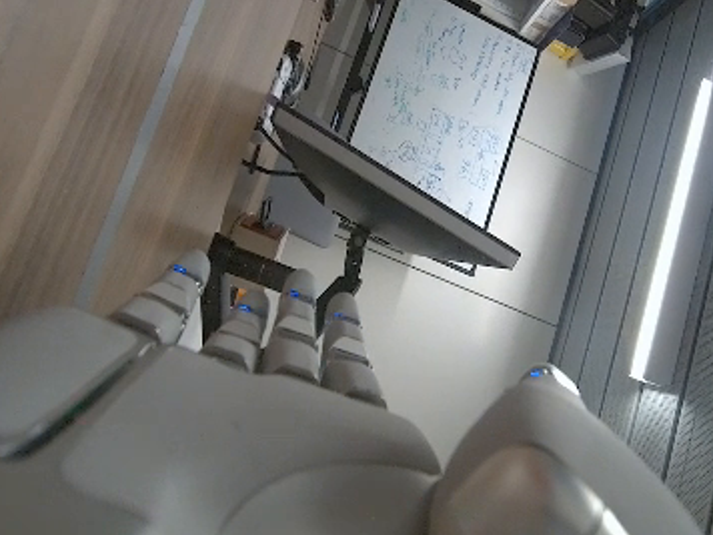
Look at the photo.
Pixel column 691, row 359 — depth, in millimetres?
Pixel column 691, row 359 is at a depth of 1538 millimetres.
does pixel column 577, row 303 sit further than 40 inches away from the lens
Yes.
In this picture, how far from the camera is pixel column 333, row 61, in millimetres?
In camera coordinates, pixel column 333, row 61 has a depth of 1984 millimetres.
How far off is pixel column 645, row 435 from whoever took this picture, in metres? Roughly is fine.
The distance between the lens and pixel column 645, row 435 is 1.64 metres.
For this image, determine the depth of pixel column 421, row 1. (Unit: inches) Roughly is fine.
The distance from the camera to pixel column 421, row 1 is 78 inches.
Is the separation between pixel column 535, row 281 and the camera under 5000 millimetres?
Yes.
